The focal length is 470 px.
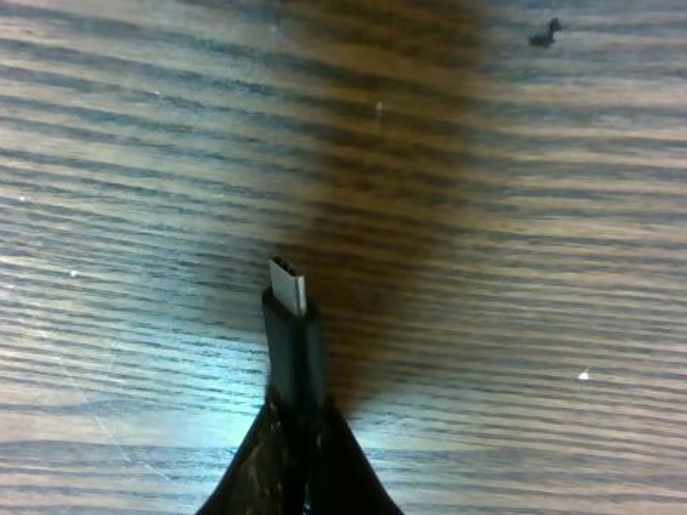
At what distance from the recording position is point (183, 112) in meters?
0.07

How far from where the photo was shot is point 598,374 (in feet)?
0.31

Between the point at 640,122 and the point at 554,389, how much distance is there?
0.05m

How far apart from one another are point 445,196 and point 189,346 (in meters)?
0.06

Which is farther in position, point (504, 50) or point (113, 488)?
point (113, 488)

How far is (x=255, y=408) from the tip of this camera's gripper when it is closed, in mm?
12

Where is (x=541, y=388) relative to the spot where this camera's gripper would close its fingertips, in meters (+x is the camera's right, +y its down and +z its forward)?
(0.046, -0.008, 0.000)

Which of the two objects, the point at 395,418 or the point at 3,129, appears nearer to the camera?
the point at 3,129

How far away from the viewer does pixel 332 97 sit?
0.07 meters

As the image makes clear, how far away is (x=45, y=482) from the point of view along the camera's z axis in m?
0.11

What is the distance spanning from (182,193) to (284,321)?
27mm

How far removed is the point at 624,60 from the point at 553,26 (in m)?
0.01

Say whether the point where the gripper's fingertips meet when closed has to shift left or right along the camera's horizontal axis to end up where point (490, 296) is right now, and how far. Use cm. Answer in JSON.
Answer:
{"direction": "right", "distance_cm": 3.3}

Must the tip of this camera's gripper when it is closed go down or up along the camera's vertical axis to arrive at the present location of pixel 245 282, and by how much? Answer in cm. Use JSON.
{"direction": "up", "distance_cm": 3.0}

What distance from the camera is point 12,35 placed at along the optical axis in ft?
0.21

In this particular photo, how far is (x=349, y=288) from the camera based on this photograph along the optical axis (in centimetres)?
8.4

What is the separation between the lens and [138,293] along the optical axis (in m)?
0.09

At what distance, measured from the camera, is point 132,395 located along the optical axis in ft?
0.32

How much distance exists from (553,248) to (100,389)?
93 mm

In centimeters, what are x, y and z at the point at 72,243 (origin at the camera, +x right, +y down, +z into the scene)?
(-4.9, -0.2, 7.9)

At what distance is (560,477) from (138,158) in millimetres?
110

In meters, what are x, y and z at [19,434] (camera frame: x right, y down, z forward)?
(-0.075, 0.041, 0.102)

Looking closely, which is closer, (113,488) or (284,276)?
(284,276)

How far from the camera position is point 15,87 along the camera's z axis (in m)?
0.07

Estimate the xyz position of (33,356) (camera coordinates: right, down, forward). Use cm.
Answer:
(-6.4, 2.1, 9.1)
